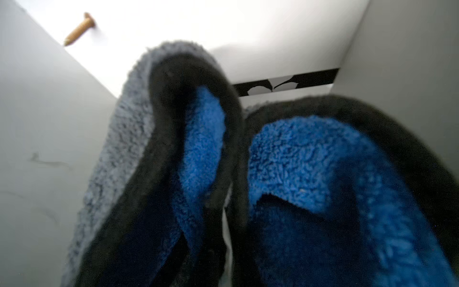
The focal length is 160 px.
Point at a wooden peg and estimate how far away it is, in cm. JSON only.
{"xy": [80, 29], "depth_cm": 7.9}
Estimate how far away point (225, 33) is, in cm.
8.0
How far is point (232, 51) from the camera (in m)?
0.09
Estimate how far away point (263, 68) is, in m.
0.09
